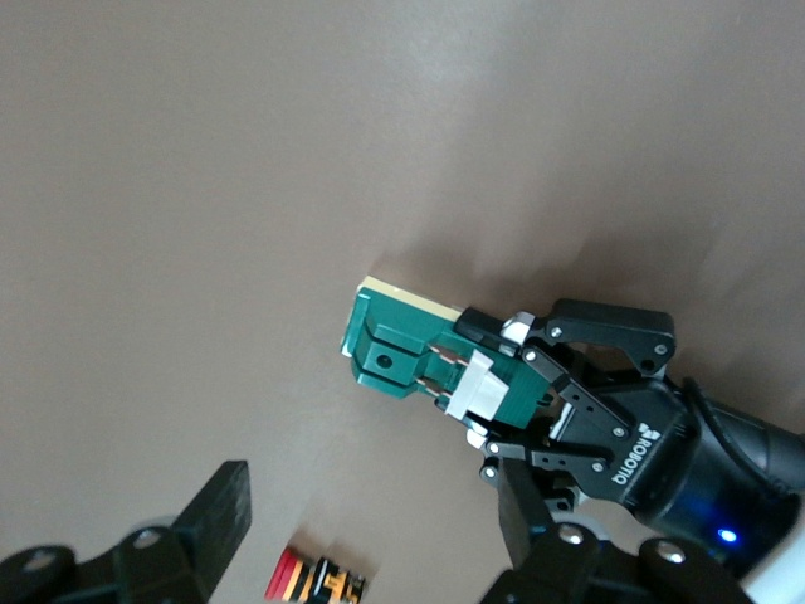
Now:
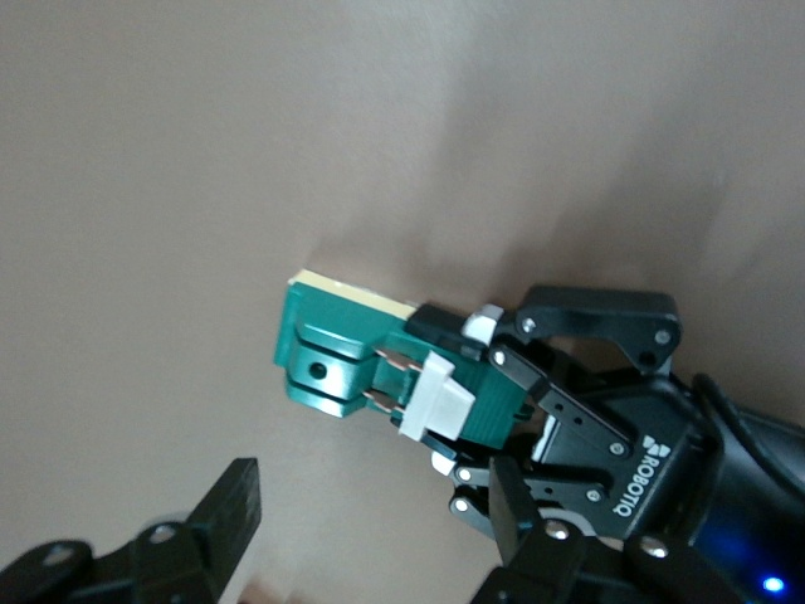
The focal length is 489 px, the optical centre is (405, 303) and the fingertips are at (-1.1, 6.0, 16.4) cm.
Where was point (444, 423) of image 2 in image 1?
[482, 407]
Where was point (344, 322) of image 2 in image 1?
[405, 323]
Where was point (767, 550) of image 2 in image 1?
[725, 511]
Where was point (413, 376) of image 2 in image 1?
[459, 368]
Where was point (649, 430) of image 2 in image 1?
[645, 419]
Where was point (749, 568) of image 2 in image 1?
[711, 524]
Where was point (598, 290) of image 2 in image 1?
[612, 305]
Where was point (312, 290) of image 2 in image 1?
[378, 294]
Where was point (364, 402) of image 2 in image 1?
[416, 386]
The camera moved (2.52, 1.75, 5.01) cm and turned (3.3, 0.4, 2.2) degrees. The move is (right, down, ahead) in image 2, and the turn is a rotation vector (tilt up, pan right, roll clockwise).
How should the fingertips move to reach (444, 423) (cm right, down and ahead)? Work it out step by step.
Match in image 1: (482, 407)
Lens distortion: small
With the camera's turn undone = (482, 407) rotated by (-3.3, -0.4, -2.2) degrees = (484, 434)
Shift in x = 484 - 444 = 40 px
Pixels from centre = 484 - 405 = 79 px
Depth = (focal length · move right - pixels from centre · move ahead) / shift = (489 · 2.52 - 79 · 5.01) / 40 = (1232.28 - 395.79) / 40 = 836.49 / 40 = 20.9 cm
Right of the camera = (x - centre x) · depth / focal length = (444 - 405) · 20.9 / 489 = 1.7 cm
Down from the camera = (y - centre y) · depth / focal length = (423 - 303) · 20.9 / 489 = 5.1 cm
Offset = (right, down, depth) - fingertips = (1.7, 5.1, 20.9) - (-1.1, 6.0, 16.4) = (2.8, -0.9, 4.5) cm
Between the fingers? no
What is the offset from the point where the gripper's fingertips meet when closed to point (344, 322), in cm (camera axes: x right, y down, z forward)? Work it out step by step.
Match in image 1: (405, 323)
Lens distortion: small
With the camera's turn undone = (405, 323) rotated by (-3.3, -0.4, -2.2) degrees = (403, 351)
Shift in x = 403 - 344 = 59 px
Pixels from centre = 403 - 405 = -2 px
Depth = (focal length · move right - pixels from centre · move ahead) / shift = (489 · 2.52 - (-2) · 5.01) / 59 = (1232.28 - (-10.02)) / 59 = 1242.3 / 59 = 21.1 cm
Right of the camera = (x - centre x) · depth / focal length = (344 - 405) · 21.1 / 489 = -2.6 cm
Down from the camera = (y - centre y) · depth / focal length = (322 - 303) · 21.1 / 489 = 0.8 cm
Offset = (right, down, depth) - fingertips = (-2.6, 0.8, 21.1) - (-1.1, 6.0, 16.4) = (-1.5, -5.2, 4.7) cm
Between the fingers? no
